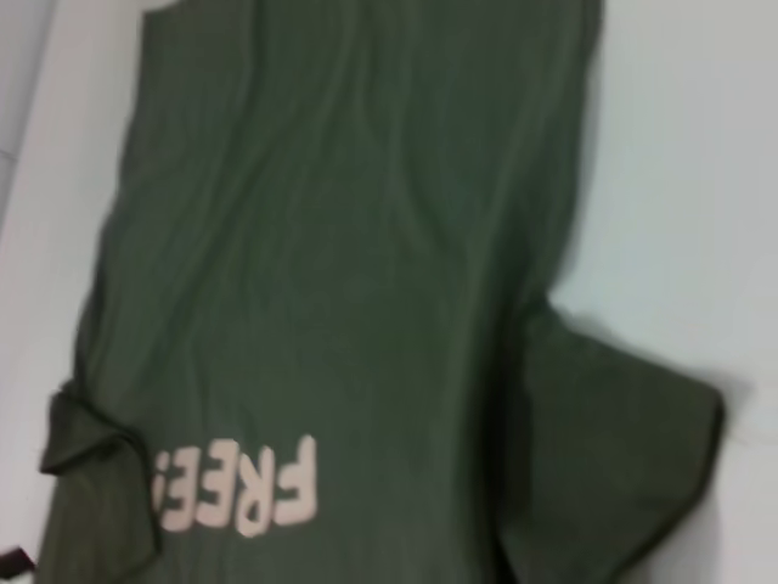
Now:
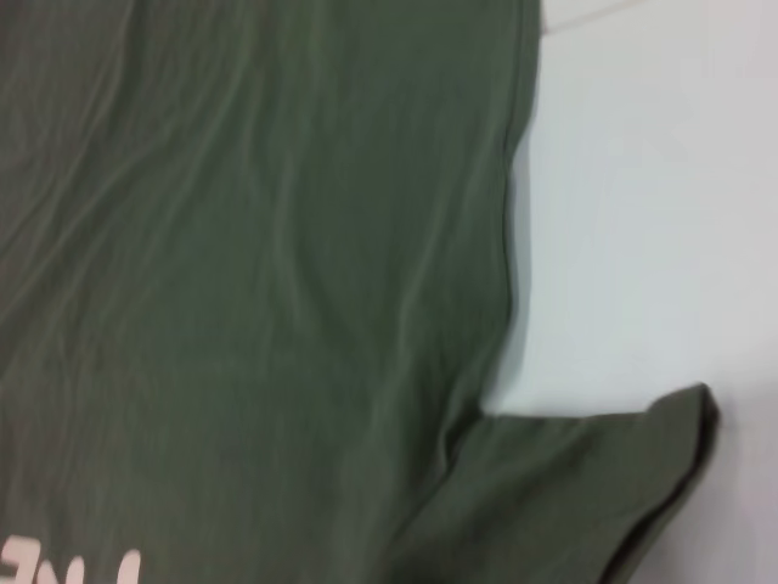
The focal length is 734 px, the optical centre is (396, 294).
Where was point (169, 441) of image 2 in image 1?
[320, 352]
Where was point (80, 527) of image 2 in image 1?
[264, 425]
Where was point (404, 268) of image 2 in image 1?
[484, 187]
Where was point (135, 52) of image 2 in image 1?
[256, 44]
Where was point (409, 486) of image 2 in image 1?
[501, 358]
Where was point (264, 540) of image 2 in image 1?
[398, 414]
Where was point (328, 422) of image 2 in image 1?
[437, 319]
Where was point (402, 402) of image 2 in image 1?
[491, 294]
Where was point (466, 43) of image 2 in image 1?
out of view
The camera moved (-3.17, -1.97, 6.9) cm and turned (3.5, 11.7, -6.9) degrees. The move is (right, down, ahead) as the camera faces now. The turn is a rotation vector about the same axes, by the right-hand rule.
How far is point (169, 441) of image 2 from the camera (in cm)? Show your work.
Same point in image 1: (320, 352)
Lens distortion: small
With the camera's turn undone = (320, 352) rotated by (-3.5, -11.7, 6.9) degrees = (153, 382)
Parallax in y = 382 − 441 = -59 px
Pixels from centre = 382 − 294 = 88 px
Depth = (focal length × move down − pixels from centre × move ahead) / parallax = (734 × (-1.97) − 88 × 6.9) / (-59) = (-1445.98 − 607.2) / (-59) = -2053.18 / (-59) = 34.8 cm
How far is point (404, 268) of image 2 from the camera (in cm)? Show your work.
Same point in image 1: (484, 187)
Lens distortion: small
With the camera's turn undone = (484, 187) rotated by (-3.5, -11.7, 6.9) degrees = (343, 235)
Parallax in x = 343 − 404 = -61 px
Pixels from centre = 343 − 396 = -53 px
Depth = (focal length × move right − pixels from centre × move ahead) / parallax = (734 × (-3.17) − (-53) × 6.9) / (-61) = (-2326.78 − (-365.7)) / (-61) = -1961.08 / (-61) = 32.1 cm
